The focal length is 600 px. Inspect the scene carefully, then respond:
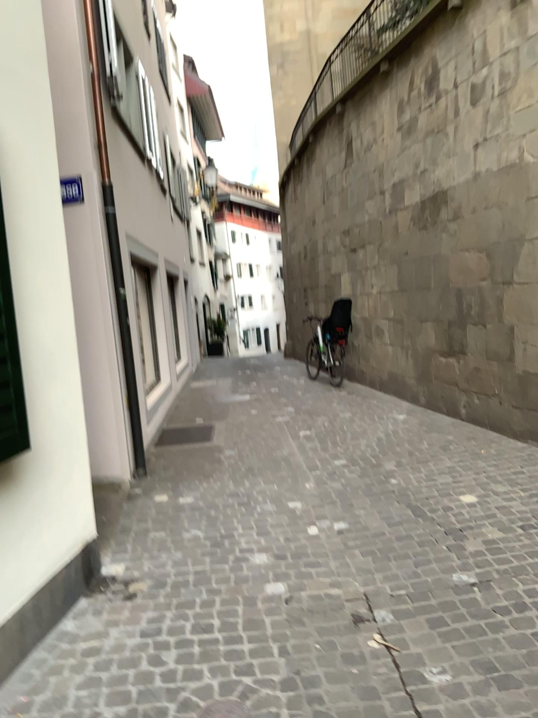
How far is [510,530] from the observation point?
352cm

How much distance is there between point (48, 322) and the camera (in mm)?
2967

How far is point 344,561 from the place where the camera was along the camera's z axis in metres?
3.36

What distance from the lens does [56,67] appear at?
3.21 metres

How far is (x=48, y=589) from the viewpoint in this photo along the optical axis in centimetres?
282

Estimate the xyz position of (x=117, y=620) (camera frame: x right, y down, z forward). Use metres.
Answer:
(-0.72, 1.24, 2.84)

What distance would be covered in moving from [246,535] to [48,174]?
7.78 ft

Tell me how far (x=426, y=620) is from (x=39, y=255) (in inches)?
97.4

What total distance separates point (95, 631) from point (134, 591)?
1.23 feet

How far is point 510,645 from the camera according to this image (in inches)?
97.1

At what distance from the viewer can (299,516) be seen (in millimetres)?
4059

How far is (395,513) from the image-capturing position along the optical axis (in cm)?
397

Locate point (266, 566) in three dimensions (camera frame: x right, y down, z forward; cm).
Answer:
(-2, 116, 333)

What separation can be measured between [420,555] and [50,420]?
6.90 feet

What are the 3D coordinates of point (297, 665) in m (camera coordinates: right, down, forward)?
(0.11, 1.25, 2.45)

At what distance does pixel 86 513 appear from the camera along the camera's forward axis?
3271 mm

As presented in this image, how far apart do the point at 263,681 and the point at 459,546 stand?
1511 mm
